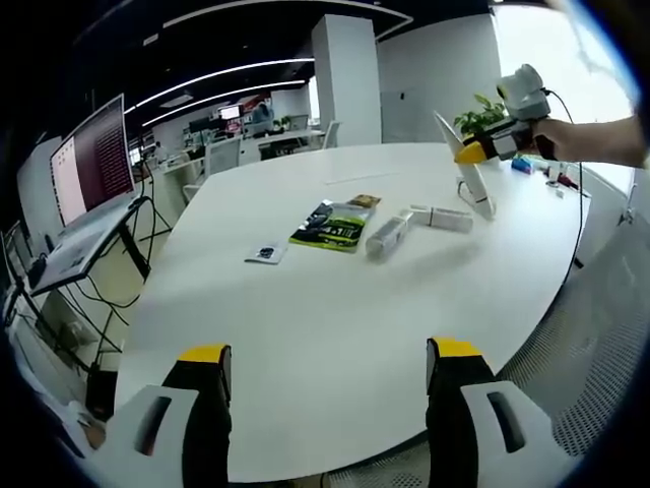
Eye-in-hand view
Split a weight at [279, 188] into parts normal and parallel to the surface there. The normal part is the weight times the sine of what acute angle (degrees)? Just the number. 90
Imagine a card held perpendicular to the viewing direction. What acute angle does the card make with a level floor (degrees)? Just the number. 56
